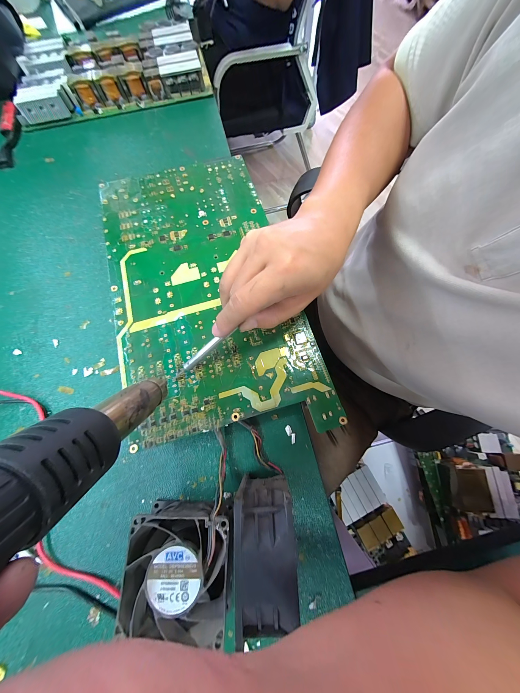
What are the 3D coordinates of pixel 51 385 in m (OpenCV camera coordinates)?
(-0.240, 0.045, 0.254)

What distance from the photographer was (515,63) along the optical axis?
0.139m

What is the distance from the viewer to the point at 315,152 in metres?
1.507

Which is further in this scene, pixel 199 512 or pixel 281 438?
pixel 281 438

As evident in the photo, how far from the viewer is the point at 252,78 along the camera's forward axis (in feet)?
2.577

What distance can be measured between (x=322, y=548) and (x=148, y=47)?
2.576ft

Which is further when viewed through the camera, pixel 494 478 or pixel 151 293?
pixel 494 478

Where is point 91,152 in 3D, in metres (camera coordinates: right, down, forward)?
(-0.280, -0.322, 0.366)

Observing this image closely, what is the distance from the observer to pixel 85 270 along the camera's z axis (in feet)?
0.979

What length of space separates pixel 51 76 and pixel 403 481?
49.80 inches

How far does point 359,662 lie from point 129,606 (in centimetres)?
17.9

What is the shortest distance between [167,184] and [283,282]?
264mm

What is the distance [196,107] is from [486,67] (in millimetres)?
446

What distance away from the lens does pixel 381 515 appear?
0.653m

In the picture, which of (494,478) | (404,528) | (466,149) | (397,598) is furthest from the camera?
(404,528)

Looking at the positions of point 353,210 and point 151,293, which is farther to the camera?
point 151,293

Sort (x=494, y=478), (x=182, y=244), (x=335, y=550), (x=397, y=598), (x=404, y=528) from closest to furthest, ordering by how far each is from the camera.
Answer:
(x=397, y=598), (x=335, y=550), (x=182, y=244), (x=494, y=478), (x=404, y=528)

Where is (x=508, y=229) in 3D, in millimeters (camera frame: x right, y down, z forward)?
(180, -85, 159)

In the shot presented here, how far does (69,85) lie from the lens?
0.368m

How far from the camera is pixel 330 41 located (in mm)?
747

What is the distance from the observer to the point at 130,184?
293 mm

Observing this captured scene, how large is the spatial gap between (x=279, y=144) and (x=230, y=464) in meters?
1.843

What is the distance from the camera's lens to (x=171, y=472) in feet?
0.737
